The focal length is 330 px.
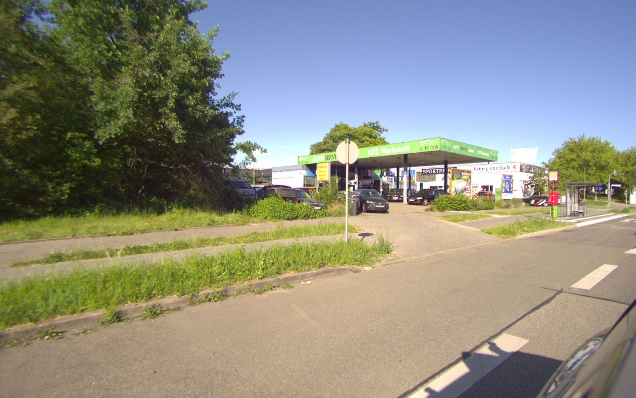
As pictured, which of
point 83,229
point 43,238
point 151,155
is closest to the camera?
point 43,238

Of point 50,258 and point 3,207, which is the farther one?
point 3,207

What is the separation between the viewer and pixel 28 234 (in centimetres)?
838

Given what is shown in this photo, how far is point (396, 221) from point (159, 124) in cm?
1148

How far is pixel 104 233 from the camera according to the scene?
9.44m

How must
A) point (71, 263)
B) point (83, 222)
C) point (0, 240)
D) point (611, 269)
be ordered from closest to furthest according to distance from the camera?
point (71, 263) → point (611, 269) → point (0, 240) → point (83, 222)

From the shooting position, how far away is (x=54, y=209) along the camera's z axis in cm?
1114

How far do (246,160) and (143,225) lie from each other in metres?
7.22

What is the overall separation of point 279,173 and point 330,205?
86.8 feet

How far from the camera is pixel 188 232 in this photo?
35.1 ft

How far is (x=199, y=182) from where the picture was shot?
59.1 feet

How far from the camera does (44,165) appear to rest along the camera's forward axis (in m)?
11.0

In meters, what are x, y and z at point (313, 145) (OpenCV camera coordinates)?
(0.03, -8.74, 59.68)

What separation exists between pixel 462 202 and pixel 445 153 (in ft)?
25.3

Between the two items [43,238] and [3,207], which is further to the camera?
[3,207]

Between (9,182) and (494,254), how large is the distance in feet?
45.4

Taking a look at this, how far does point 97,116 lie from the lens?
440 inches

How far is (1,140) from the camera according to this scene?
9525mm

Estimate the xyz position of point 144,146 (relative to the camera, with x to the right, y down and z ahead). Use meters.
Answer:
(-10.42, -2.87, 20.23)

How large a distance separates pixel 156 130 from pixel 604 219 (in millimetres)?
28982

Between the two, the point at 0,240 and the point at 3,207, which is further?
the point at 3,207

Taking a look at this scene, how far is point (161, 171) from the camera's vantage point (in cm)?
1805

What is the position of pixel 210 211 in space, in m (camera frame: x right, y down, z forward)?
(-5.02, 0.74, 16.06)
